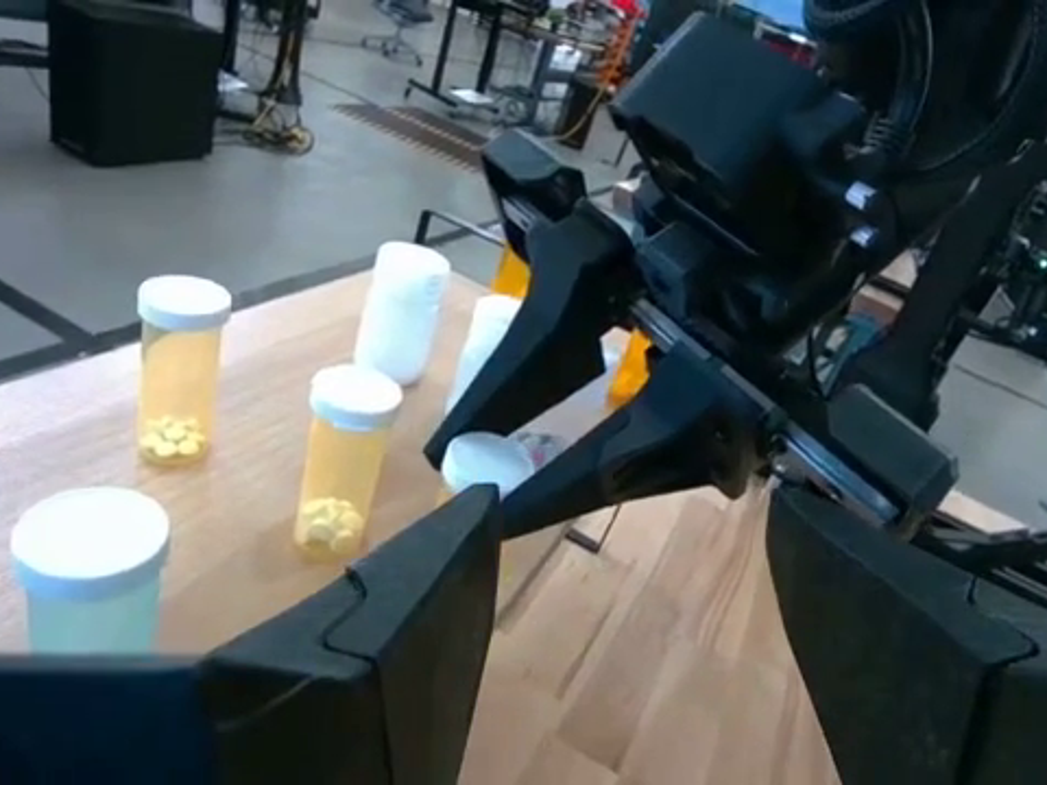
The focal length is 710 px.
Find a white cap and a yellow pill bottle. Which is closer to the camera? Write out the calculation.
White cap: at (90, 537), depth ~ 13.8 cm
Yellow pill bottle: at (182, 302), depth ~ 22.3 cm
Compare the depths: 13.8 < 22.3
Closer to the camera: white cap
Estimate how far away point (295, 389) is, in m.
0.309
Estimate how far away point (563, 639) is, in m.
0.434
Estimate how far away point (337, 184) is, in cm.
344.7
